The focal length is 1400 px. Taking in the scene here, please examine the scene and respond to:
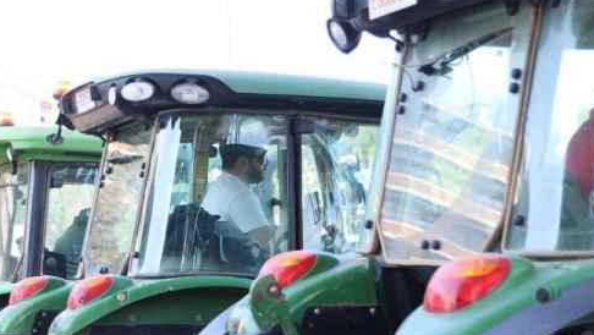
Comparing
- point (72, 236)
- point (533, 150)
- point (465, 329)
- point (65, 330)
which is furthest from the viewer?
point (72, 236)

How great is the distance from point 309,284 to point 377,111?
2.74 meters

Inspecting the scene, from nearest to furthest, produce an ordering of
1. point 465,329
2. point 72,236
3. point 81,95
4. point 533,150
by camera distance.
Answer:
point 465,329 → point 533,150 → point 81,95 → point 72,236

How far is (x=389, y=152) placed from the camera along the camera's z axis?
4142 millimetres

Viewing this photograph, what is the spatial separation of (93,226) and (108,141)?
17.5 inches

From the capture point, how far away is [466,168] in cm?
379

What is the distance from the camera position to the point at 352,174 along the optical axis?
6.63 m

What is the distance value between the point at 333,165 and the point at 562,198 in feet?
10.3

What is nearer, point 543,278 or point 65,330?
point 543,278

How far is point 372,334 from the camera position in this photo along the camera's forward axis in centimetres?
415

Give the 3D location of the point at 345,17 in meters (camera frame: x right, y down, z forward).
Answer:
(0.15, -0.45, 4.27)

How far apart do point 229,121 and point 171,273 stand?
0.76 m

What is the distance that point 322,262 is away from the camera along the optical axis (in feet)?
13.6

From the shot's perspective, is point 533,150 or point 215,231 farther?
point 215,231

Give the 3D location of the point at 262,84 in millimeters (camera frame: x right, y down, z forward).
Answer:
(-159, -376, 6416)

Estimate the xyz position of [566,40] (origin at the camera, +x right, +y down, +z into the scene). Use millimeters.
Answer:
(686, -322, 3595)

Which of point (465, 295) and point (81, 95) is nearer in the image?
point (465, 295)

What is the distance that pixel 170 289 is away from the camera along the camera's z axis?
5771 mm

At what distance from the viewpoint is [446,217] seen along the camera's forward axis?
12.5ft

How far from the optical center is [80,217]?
9062 millimetres

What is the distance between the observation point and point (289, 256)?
163 inches

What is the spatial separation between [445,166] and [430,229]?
0.58 ft

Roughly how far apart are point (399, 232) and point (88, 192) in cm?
540
